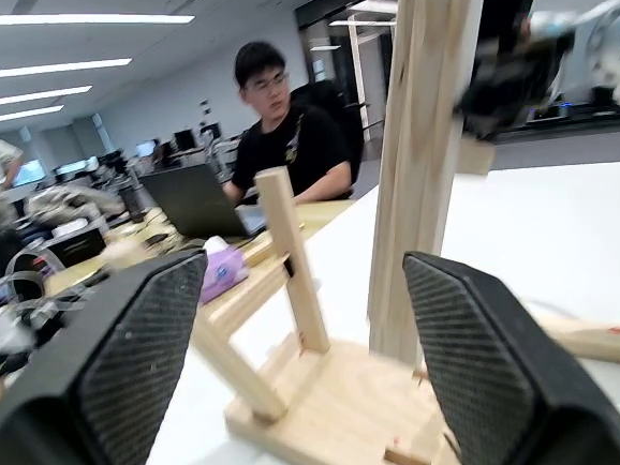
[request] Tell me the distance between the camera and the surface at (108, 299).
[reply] 63 mm
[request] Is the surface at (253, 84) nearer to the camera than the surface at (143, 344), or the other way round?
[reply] the surface at (143, 344)
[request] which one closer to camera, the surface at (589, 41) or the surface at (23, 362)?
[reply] the surface at (589, 41)
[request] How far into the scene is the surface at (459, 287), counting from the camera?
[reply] 68 mm
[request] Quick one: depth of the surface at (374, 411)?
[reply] 292 mm
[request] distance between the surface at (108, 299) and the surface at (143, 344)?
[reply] 11 mm
